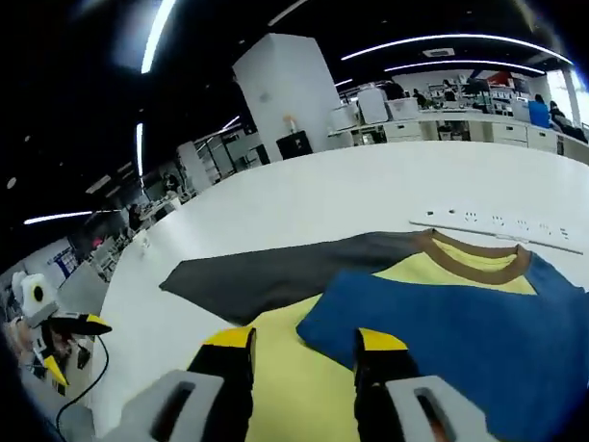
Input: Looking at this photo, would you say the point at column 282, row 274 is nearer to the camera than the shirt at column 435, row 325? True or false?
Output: false
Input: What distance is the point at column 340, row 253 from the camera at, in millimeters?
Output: Maybe 238 millimeters.
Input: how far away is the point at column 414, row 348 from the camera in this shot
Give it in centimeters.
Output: Estimated at 10.1 centimeters.
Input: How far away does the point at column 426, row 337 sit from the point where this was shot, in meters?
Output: Somewhere near 0.103 meters.
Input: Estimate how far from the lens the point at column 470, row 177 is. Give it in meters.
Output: That's 0.273 meters.
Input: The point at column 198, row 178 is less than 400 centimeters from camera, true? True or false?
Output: false
